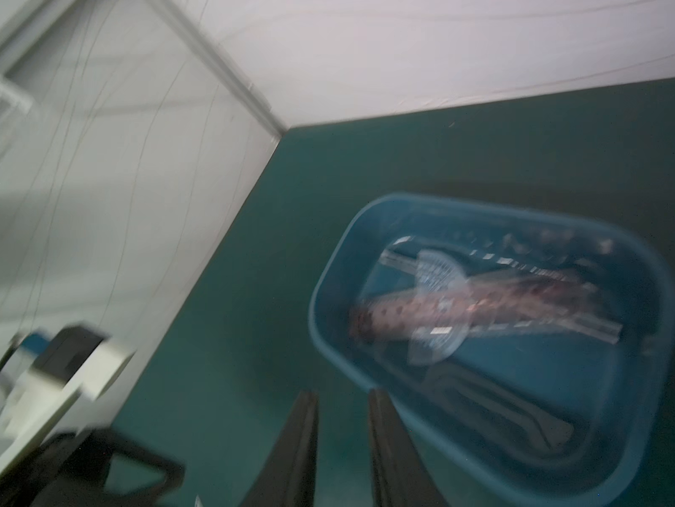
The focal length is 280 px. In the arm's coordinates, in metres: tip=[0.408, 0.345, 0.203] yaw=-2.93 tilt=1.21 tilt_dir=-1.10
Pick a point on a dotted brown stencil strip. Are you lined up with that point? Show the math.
Dotted brown stencil strip: pixel (448, 308)
Going straight down, the gripper lands at: (449, 450)
Offset right in the picture: about 0.013 m
Offset up in the picture: about 0.110 m
Picture right, in the arm's axes = (cos(yaw), sin(yaw)) = (cos(-2.93), sin(-2.93)) = (-0.978, -0.210)
Picture up, in the arm's axes = (-sin(yaw), cos(yaw)) = (0.210, -0.978)
Move = offset right * picture right + offset up * picture up = 0.013 * (-0.978, -0.210) + 0.110 * (0.210, -0.978) = (0.010, -0.110) m
Target = tip + move = (0.408, 0.345) + (0.010, -0.110) = (0.418, 0.235) m
Length of the move = sqrt(0.010^2 + (-0.110)^2) = 0.110 m
Lined up (within 0.02 m)? 0.110 >= 0.02, so no
